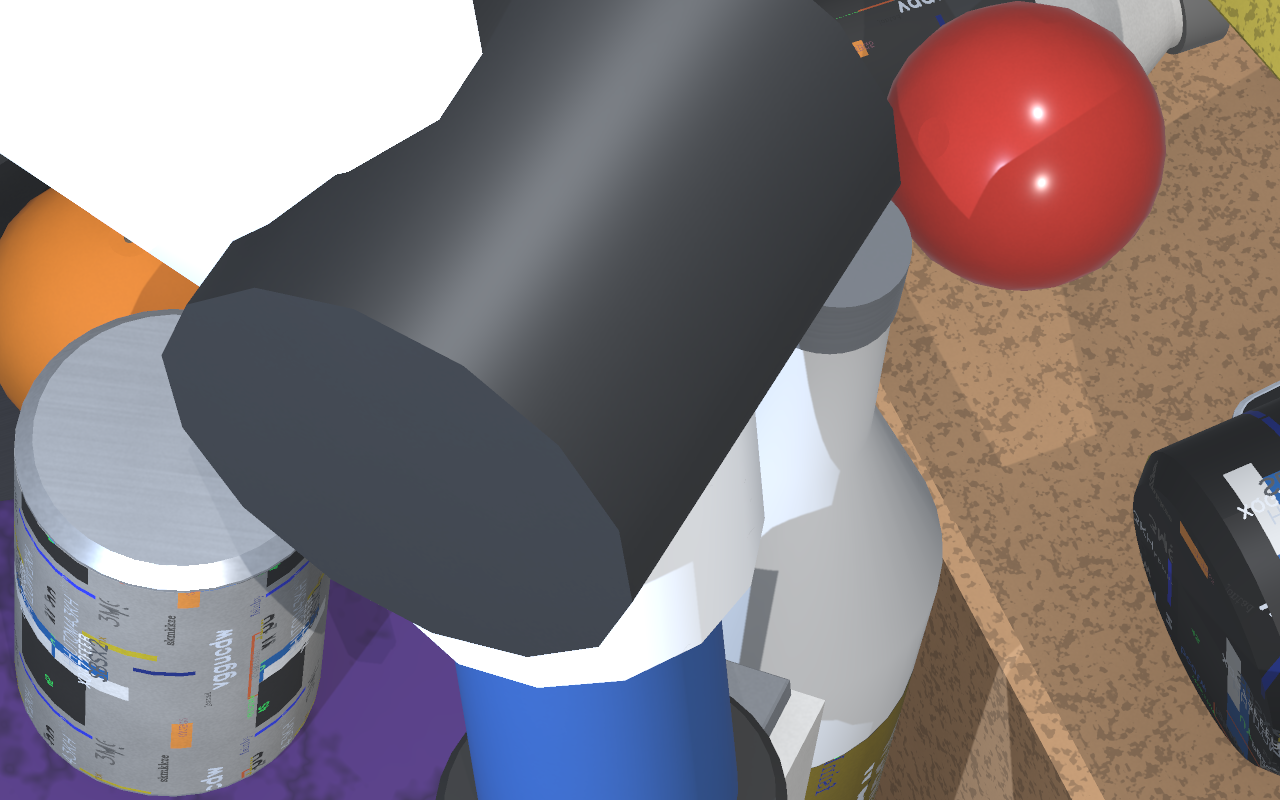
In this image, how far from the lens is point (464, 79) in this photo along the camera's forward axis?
2.723 feet

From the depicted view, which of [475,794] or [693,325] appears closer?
[693,325]

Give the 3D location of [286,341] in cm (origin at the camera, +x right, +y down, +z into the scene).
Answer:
(-5.5, -0.9, 82.0)

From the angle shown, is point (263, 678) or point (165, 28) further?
point (263, 678)

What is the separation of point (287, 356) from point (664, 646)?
0.333 feet

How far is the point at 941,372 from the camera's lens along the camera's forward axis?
4.439ft

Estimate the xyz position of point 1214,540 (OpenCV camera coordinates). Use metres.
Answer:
(0.134, 0.033, 1.241)

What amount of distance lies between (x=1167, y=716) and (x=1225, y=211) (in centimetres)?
15.2

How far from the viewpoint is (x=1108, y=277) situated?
1373mm

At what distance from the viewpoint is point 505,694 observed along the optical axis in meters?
0.915

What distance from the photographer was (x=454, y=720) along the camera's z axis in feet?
4.236

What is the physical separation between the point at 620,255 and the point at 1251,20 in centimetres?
55.6

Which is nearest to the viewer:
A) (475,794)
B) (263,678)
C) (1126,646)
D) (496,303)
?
(496,303)

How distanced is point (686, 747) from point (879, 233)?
0.427 ft

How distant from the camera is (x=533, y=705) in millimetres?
913

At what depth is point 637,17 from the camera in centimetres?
83.5

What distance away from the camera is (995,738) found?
119.4cm

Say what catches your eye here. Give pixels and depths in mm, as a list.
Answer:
- can (150, 582): 1181 mm
